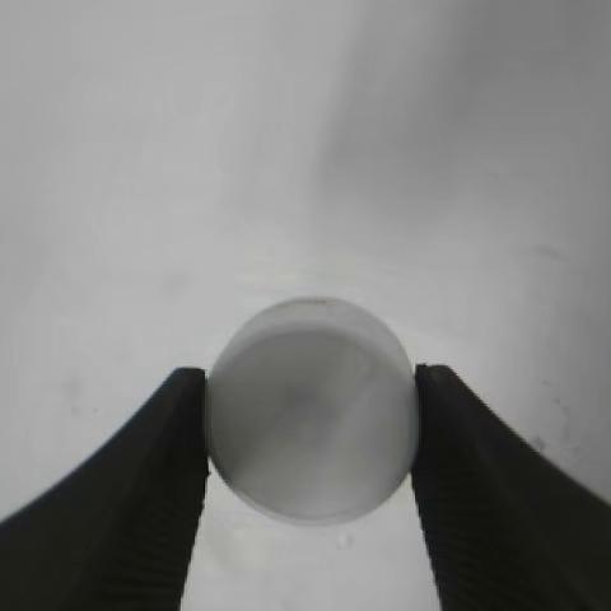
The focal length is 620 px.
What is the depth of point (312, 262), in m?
0.20
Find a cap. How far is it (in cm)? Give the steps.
Pixel: (313, 410)
Edges: (205, 411), (416, 411)
Span in the image = 416 - 205 = 211 px
True span ≈ 3.6 cm
Distance = focal length × true span / span in the image = 620 × 3.6 / 211 = 10.6 cm
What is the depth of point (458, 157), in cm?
18.1
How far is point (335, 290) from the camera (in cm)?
19.8
